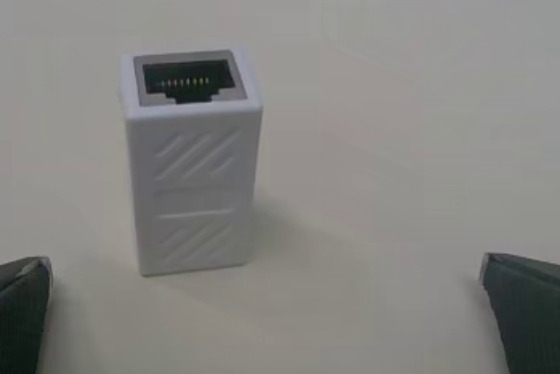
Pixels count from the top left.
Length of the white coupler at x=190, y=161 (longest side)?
3.6 centimeters

